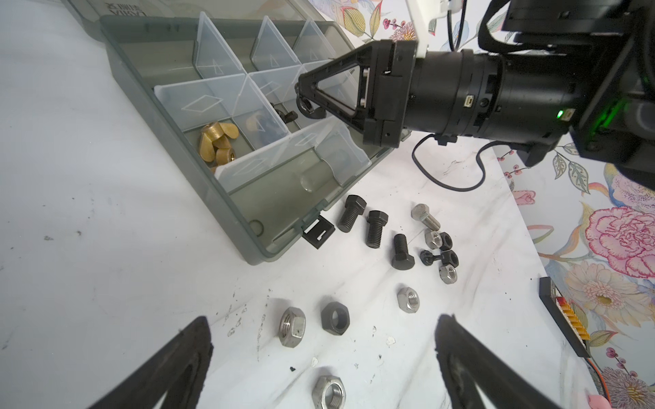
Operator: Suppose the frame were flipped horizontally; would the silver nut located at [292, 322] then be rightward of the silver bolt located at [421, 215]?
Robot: yes
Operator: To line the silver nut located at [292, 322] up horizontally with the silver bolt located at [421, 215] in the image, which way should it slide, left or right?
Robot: right
